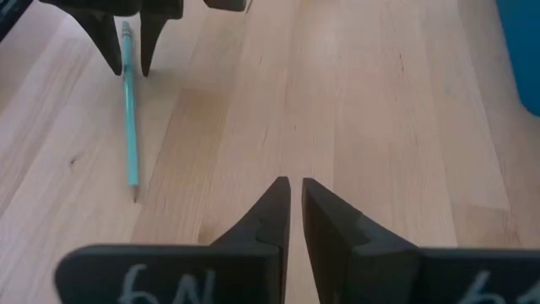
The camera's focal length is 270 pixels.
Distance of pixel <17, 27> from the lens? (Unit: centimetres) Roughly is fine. 27cm, roughly.
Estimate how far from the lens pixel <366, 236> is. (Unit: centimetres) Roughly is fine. About 6cm.
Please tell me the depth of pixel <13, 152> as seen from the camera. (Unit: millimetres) Maybe 210mm.
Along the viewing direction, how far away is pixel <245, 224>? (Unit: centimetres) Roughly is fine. 7cm from the camera.
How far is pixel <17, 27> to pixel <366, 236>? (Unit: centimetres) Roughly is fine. It's about 37cm.
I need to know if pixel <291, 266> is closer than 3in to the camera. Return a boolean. False
